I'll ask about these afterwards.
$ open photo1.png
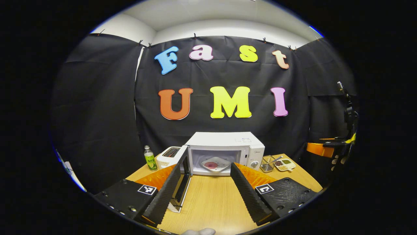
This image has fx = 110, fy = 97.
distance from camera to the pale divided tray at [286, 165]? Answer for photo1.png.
49.2 centimeters or so.

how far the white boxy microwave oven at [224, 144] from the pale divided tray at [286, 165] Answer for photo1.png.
Roughly 49.7 centimeters in a straight line.

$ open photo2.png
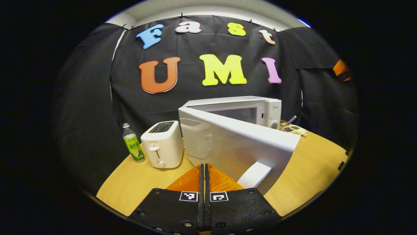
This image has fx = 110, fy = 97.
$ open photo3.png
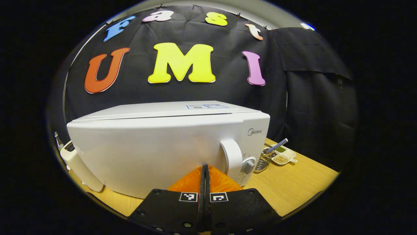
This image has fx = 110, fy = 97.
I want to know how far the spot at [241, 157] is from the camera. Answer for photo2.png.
13.0 centimeters from the camera.

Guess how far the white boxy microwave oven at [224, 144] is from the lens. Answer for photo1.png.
48.8 centimeters.

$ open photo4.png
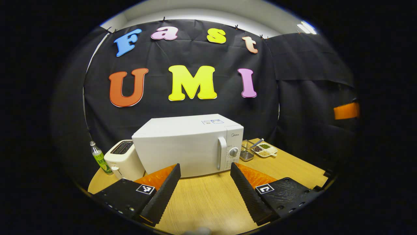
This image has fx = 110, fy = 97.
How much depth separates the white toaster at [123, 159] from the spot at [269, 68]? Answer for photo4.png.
The spot at [269, 68] is 58.4 centimeters farther back.

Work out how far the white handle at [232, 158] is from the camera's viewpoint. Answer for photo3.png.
The depth is 11.9 centimeters.

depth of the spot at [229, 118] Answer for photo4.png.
Its depth is about 77.0 centimeters.

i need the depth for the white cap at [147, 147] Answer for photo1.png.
About 51.7 centimeters from the camera.

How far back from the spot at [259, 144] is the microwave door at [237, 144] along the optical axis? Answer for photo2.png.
The microwave door at [237, 144] sits 2.8 centimeters further back.

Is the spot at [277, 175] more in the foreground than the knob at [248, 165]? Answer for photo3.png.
No.

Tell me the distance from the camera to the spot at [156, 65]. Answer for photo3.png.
It's roughly 39.3 centimeters from the lens.

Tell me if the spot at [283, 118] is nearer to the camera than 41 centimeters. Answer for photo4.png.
No.

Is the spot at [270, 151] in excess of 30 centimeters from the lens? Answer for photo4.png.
Yes.

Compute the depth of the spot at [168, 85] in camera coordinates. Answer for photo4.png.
The spot at [168, 85] sits about 60.9 centimeters away.

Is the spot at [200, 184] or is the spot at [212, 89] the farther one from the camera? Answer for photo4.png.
the spot at [212, 89]

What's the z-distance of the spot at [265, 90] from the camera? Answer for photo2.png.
I'd estimate 71.4 centimeters.

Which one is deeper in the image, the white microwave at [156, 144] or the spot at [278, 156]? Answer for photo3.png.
The spot at [278, 156], by depth.

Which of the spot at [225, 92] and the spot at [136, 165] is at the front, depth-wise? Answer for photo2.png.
Looks like the spot at [136, 165].

